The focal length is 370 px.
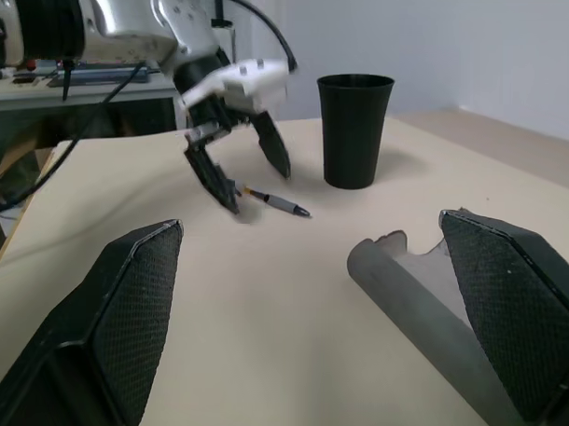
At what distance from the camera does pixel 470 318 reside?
0.09 meters

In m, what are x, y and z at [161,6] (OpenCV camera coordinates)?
(-0.098, -0.166, 0.289)

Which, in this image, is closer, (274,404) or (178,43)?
(274,404)

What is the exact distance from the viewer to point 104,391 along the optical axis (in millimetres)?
60

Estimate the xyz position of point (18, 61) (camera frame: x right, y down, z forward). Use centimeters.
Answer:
(-18.6, -10.6, 24.9)

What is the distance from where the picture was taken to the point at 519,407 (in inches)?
2.81

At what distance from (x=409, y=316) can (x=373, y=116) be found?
226 mm

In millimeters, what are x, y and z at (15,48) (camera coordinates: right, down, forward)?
(-182, -112, 240)

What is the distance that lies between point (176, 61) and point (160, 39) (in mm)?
22

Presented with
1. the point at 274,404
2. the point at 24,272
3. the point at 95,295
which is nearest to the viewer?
the point at 95,295

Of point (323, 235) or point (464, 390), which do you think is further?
point (323, 235)

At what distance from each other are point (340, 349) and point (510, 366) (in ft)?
0.51

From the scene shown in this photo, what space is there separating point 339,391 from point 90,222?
283mm

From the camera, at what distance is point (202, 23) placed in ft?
1.05

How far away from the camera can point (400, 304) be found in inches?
9.17

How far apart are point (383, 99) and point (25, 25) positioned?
1.017ft

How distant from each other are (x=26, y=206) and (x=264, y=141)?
264mm

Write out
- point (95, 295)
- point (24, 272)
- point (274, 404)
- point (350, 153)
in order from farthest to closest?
1. point (350, 153)
2. point (24, 272)
3. point (274, 404)
4. point (95, 295)

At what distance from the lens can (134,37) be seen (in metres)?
0.28

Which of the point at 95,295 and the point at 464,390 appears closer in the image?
the point at 95,295

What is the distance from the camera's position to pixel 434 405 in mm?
189

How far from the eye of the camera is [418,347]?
221mm

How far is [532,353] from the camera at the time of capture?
0.224 ft
